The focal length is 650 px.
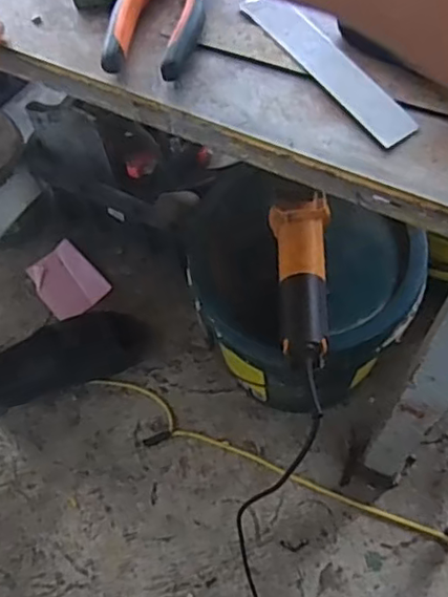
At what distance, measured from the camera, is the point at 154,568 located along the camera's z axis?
98.4 cm

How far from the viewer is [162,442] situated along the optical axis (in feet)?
3.50

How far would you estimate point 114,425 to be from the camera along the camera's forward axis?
3.570 ft

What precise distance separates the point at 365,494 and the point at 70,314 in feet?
1.97

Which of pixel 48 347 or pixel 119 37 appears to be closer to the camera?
pixel 119 37

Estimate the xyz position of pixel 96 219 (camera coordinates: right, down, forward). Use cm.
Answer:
(-24.3, -15.0, 124.7)

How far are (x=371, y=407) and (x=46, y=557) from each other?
1.864ft

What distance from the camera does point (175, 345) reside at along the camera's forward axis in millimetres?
1150

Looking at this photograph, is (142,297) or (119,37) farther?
(142,297)

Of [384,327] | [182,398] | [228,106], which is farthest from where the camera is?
[182,398]

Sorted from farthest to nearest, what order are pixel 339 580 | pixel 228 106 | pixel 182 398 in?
pixel 182 398, pixel 339 580, pixel 228 106

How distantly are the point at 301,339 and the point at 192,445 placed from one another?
41.1 cm

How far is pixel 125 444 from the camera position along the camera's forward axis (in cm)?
107.2

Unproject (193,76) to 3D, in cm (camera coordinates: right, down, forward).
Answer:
(-1.8, -13.6, 39.9)

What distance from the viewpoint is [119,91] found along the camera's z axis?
0.40 m

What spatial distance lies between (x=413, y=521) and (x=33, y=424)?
64.2cm

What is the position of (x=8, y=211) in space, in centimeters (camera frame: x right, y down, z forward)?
(-37.7, -15.3, 115.6)

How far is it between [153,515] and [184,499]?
0.05 meters

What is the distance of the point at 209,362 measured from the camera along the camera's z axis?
44.54 inches

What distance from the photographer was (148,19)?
0.42 metres

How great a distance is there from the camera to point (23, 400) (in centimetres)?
111.5

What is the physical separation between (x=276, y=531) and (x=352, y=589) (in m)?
0.14

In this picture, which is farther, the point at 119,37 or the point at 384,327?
the point at 384,327
